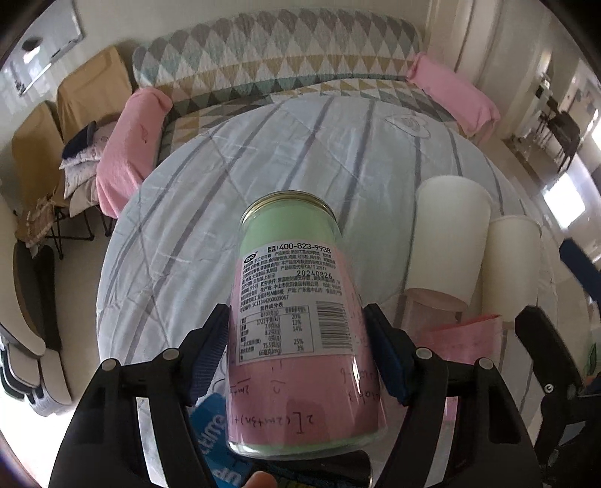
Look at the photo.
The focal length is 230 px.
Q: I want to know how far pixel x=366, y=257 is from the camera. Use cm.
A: 18.5 centimeters.
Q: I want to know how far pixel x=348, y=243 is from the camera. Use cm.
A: 19.1 centimeters.
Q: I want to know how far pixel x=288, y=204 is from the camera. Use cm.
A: 13.1 centimeters.
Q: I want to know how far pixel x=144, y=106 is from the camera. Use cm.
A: 64.6 centimeters.
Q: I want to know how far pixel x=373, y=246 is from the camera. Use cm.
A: 18.9 centimeters.
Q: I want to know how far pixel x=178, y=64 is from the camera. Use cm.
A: 69.0 centimeters.
